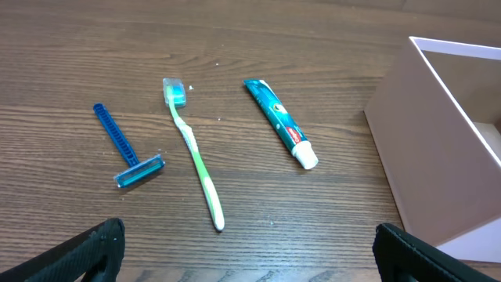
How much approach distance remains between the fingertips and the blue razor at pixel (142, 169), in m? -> 0.123 metres
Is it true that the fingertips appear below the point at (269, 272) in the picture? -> no
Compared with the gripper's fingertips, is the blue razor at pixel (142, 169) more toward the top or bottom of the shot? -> top
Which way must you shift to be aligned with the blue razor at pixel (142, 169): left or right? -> left
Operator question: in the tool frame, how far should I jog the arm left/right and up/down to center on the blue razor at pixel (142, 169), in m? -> left: 0.098 metres, down: 0.051 metres
